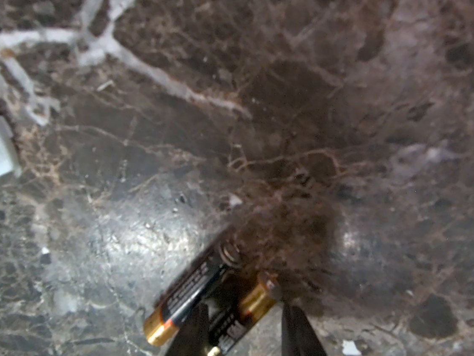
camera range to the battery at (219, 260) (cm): 8.5
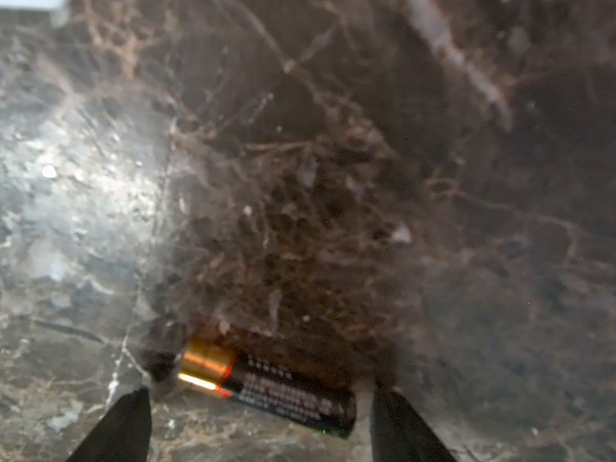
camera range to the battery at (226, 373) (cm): 8.4
